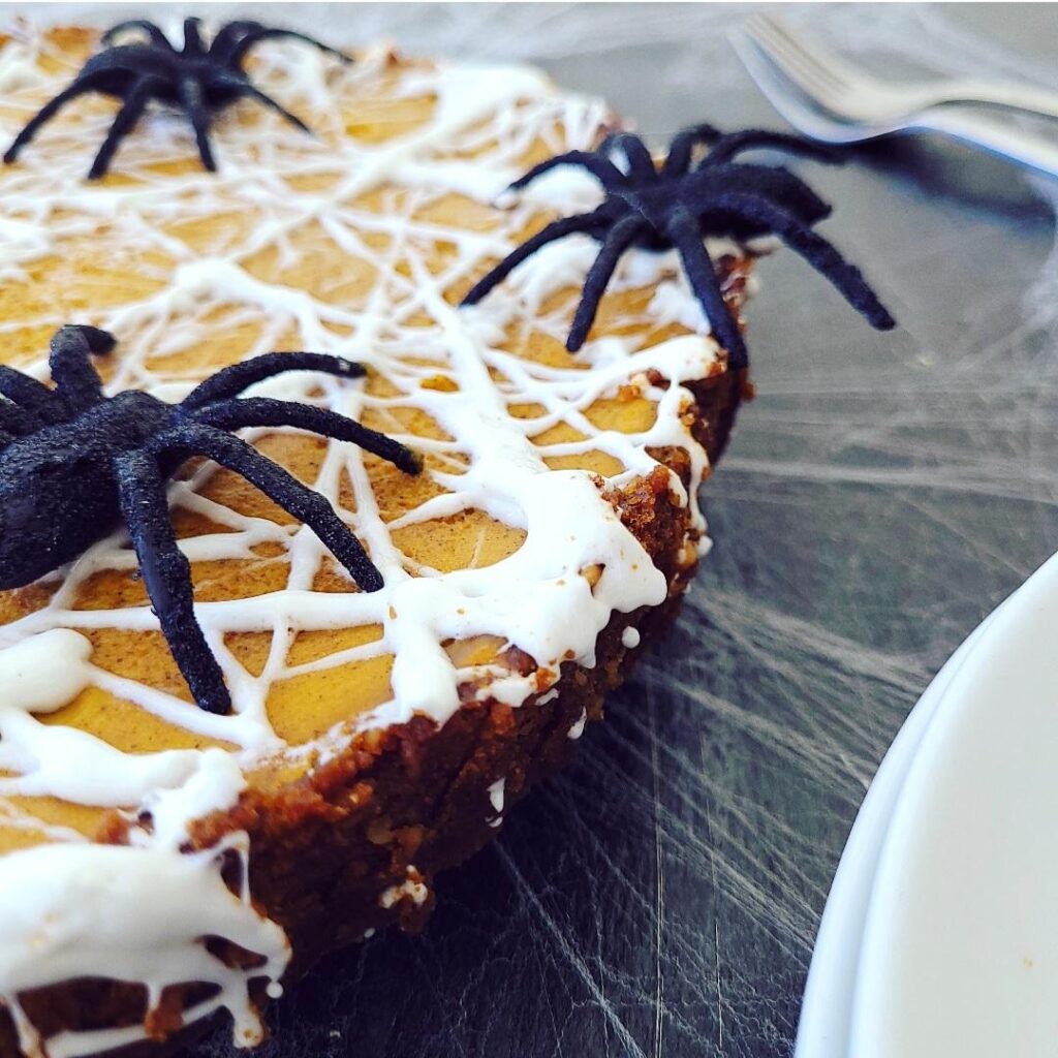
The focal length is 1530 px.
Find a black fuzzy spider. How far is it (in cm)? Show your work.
Pixel: (694, 217)
Endpoints: (514, 188), (828, 214)
Apparent span = sqrt((828 - 514)^2 + (214 - 188)^2) = 315 px
True span ≈ 5.0 cm
Distance from the camera = focal length * true span / apparent span = 1530 * 5.0 / 315 = 24.3 cm
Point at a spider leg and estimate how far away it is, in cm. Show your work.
Pixel: (167, 577)
Endpoints: (127, 452), (214, 712)
Apparent span = sqrt((214 - 127)^2 + (712 - 452)^2) = 274 px
True span ≈ 3.3 cm
Distance from the camera = focal length * true span / apparent span = 1530 * 3.3 / 274 = 18.4 cm
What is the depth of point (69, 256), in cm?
25.3
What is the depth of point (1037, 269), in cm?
31.8
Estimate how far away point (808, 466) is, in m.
0.278
